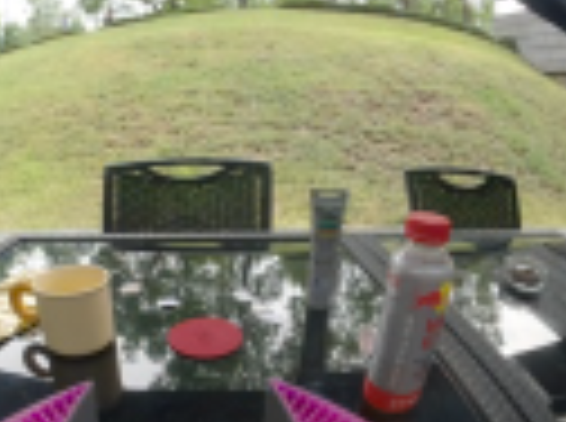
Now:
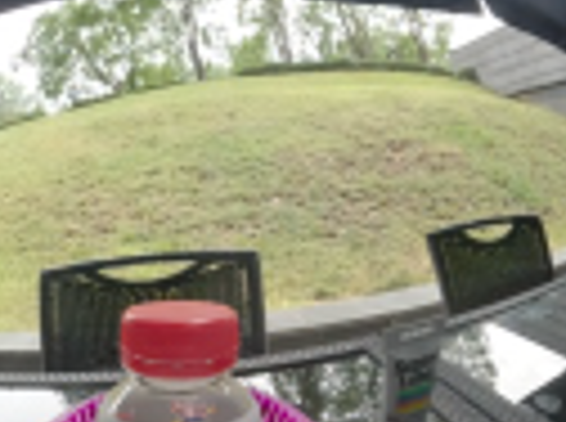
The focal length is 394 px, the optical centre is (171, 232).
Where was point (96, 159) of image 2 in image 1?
[138, 77]
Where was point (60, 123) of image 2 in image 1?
[101, 40]
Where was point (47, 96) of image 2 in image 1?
[86, 12]
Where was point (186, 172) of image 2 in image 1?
[222, 96]
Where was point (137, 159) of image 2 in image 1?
[176, 79]
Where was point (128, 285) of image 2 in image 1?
[172, 180]
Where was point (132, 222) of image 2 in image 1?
[169, 137]
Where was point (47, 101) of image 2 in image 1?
[85, 16]
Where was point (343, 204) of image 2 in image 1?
[366, 142]
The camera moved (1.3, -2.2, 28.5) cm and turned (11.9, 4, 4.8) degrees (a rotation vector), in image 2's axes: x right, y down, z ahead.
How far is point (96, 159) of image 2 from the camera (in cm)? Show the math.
In image 1: (138, 77)
Lens distortion: too large to triangulate
Depth ≈ 394.6 cm
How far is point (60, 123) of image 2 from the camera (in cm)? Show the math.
In image 1: (101, 40)
Lens distortion: too large to triangulate
Depth ≈ 448.5 cm
